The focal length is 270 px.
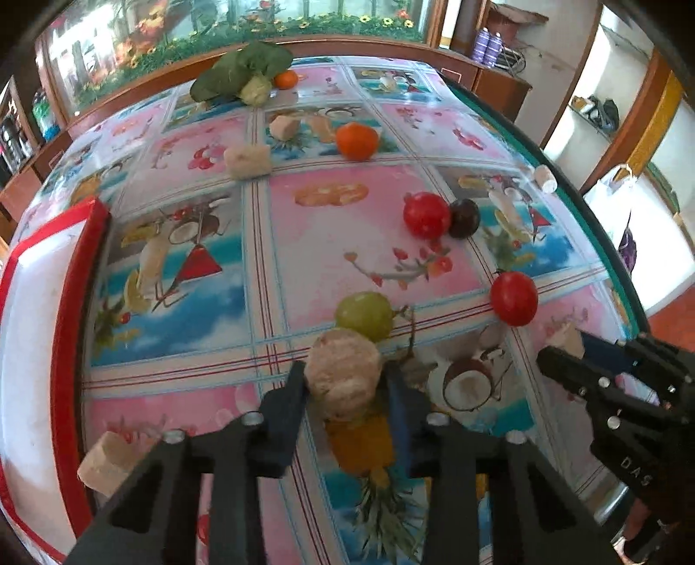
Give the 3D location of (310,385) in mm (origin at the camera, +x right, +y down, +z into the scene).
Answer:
(-14, 35, 103)

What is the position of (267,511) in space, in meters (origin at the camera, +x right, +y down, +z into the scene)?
(-0.036, 0.099, 0.092)

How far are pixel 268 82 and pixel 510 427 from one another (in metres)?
0.404

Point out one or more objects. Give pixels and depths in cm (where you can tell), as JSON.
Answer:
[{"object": "small orange", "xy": [286, 79], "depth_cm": 26.9}, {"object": "red-rimmed white tray", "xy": [74, 270]}, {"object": "dark plum", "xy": [464, 218], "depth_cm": 15.7}, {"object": "green grape", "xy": [365, 315], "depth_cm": 12.0}]

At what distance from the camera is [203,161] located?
0.197 meters

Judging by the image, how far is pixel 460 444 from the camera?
6.5cm

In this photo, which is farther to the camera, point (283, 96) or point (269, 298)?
point (283, 96)

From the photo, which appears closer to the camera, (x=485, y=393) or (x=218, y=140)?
(x=485, y=393)

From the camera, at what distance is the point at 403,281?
15.2cm

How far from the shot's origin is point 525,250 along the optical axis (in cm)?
17.3

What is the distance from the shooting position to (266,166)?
0.171 m

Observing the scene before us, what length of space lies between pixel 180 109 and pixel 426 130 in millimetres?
347

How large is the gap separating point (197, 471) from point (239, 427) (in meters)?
0.022

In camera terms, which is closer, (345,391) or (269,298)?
(345,391)

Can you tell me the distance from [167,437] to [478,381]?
0.144 meters

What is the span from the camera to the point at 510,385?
126 mm

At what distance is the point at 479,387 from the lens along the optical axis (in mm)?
125

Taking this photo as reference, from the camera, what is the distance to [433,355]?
13.3 centimetres
